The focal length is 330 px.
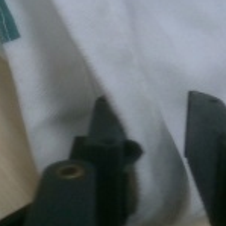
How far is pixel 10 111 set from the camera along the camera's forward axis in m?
0.103

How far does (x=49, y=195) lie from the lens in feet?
0.205

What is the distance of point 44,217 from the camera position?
5.7 cm

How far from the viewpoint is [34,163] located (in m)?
0.098

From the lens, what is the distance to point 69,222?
5.6 cm

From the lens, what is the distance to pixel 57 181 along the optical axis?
0.217ft

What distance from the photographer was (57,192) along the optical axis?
63 mm

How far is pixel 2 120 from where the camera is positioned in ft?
0.354
